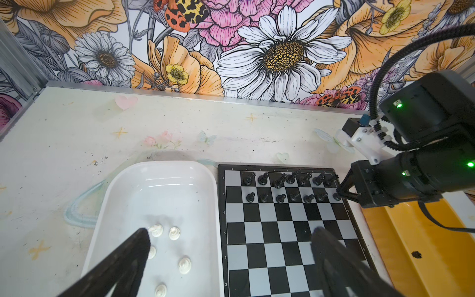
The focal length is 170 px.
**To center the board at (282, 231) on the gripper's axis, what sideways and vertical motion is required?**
Right by 9.6 centimeters / down by 18.4 centimeters

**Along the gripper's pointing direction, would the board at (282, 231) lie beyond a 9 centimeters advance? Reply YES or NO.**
YES

